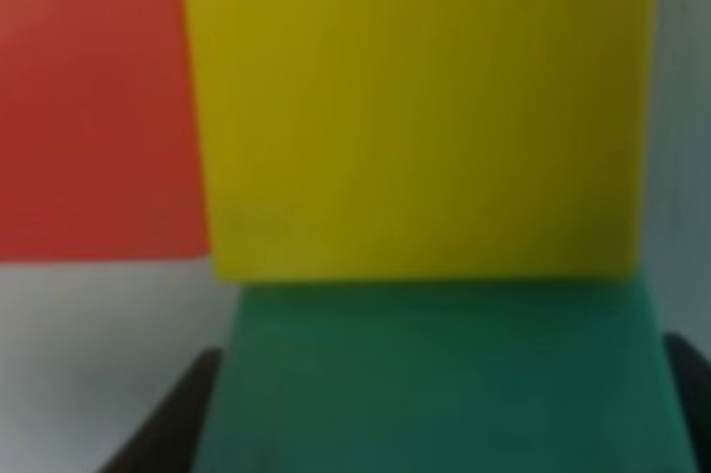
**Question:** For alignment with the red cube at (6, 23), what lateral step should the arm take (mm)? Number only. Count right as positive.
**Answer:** -38

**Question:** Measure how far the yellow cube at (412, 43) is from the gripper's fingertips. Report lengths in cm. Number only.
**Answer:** 4.4

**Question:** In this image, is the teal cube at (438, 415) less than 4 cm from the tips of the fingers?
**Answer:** Yes

